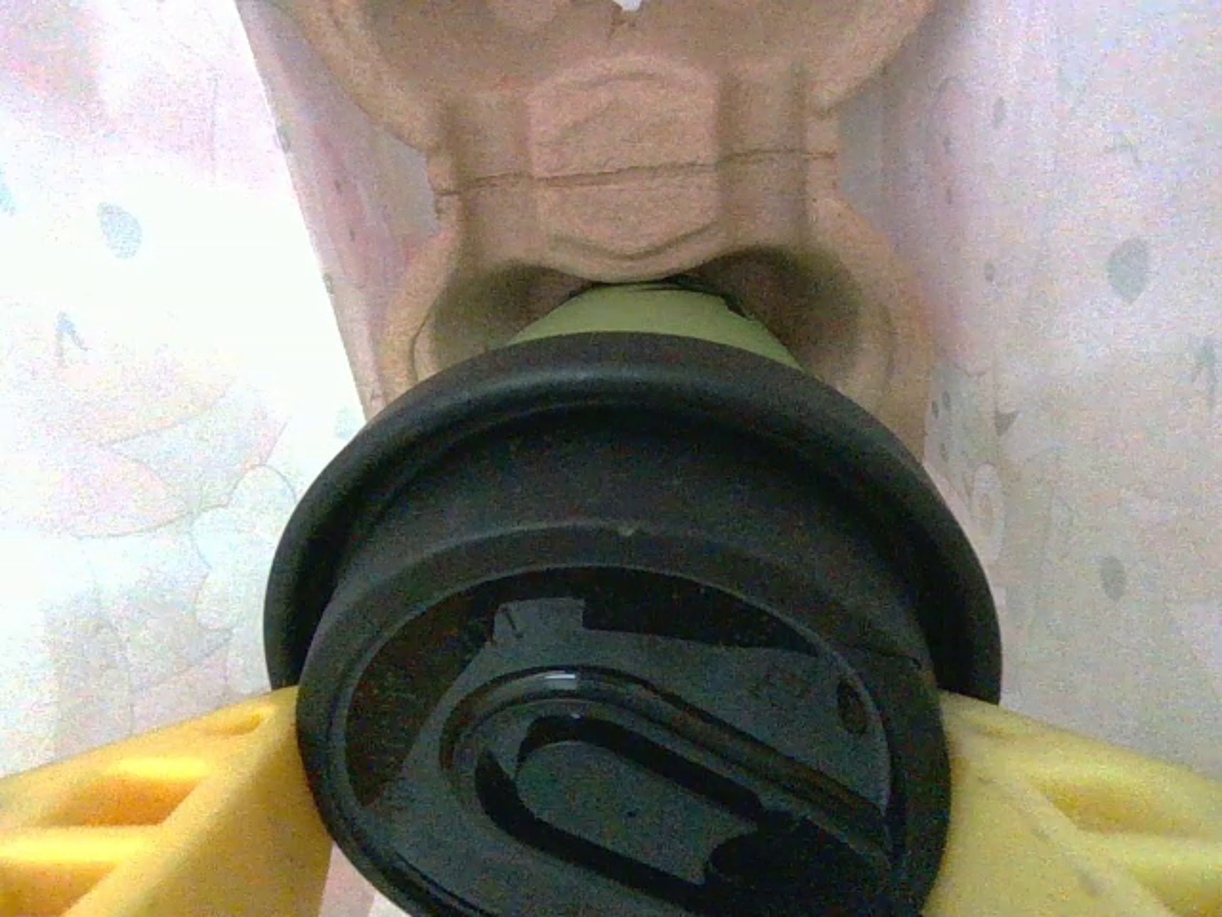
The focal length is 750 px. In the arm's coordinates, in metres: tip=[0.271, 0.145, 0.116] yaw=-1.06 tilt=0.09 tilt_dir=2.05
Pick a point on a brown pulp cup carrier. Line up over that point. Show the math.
Brown pulp cup carrier: at (631, 134)
Spot straight below the gripper: (618, 726)
Error right in the picture ≈ -0.004 m
Error up in the picture ≈ 0.064 m
Picture right, in the arm's axes = (cos(yaw), sin(yaw)) = (cos(-1.06), sin(-1.06)) = (0.489, -0.872)
Picture up, in the arm's axes = (-sin(yaw), cos(yaw)) = (0.872, 0.489)
Move = error right × picture right + error up × picture up = -0.004 × (0.489, -0.872) + 0.064 × (0.872, 0.489) = (0.054, 0.035) m
Target = tip + move = (0.271, 0.145) + (0.054, 0.035) = (0.325, 0.180) m
Length of the move = √(0.054² + 0.035²) = 0.064 m
Lined up to begin with (within 0.02 m)? 0.064 ≥ 0.02, so no
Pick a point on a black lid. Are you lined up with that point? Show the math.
Black lid: at (631, 650)
Spot straight below the gripper: (618, 726)
Error right in the picture ≈ 0.002 m
Error up in the picture ≈ 0.024 m
Picture right, in the arm's axes = (cos(yaw), sin(yaw)) = (cos(-1.06), sin(-1.06)) = (0.489, -0.872)
Picture up, in the arm's axes = (-sin(yaw), cos(yaw)) = (0.872, 0.489)
Move = error right × picture right + error up × picture up = 0.002 × (0.489, -0.872) + 0.024 × (0.872, 0.489) = (0.022, 0.010) m
Target = tip + move = (0.271, 0.145) + (0.022, 0.010) = (0.293, 0.155) m
Length of the move = √(0.022² + 0.010²) = 0.024 m
Lined up (within 0.02 m)? 0.024 ≥ 0.02, so no
